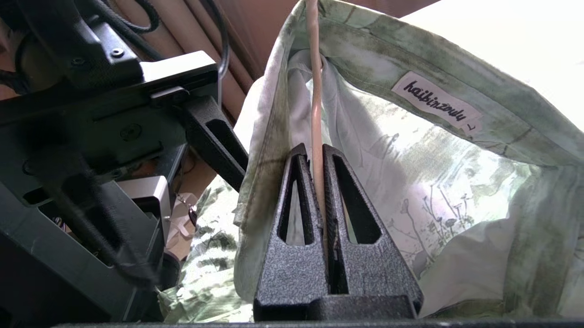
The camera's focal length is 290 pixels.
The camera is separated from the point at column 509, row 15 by 20.2 inches.
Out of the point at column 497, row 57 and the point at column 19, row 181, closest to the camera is the point at column 19, row 181.
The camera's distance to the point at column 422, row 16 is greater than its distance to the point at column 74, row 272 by 11.6 inches.
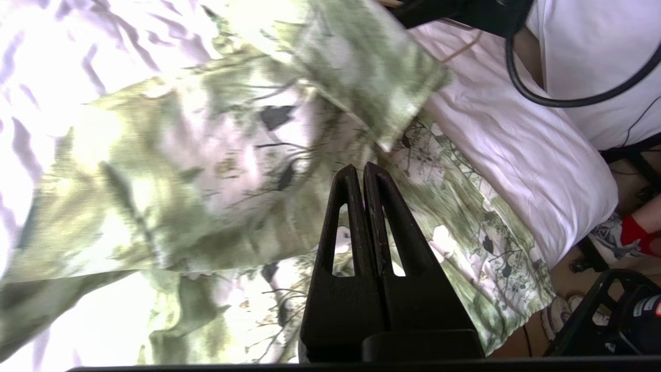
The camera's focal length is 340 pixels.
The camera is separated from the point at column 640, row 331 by 15.5 inches.
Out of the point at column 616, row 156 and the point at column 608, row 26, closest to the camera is the point at column 608, row 26.
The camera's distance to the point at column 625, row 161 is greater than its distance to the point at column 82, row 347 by 43.8 inches.
